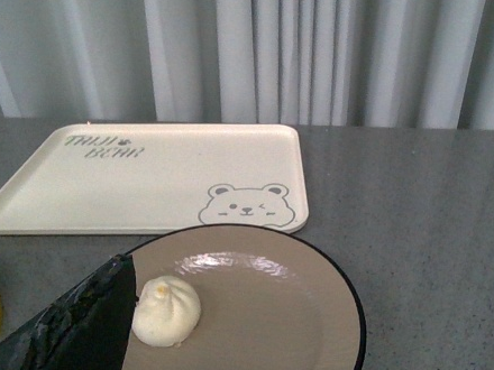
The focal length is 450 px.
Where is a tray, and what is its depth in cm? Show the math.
Location: (97, 179)
Endpoints: (9, 179), (303, 179)
Apparent span = 303 − 9 = 294 px
Actual span ≈ 37.8 cm
Distance from the camera = focal length × actual span / apparent span = 450 × 37.8 / 294 = 57.9 cm
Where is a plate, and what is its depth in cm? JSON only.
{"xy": [268, 360], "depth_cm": 33.9}
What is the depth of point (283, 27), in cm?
65.4
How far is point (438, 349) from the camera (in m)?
0.365
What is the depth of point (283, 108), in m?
0.734
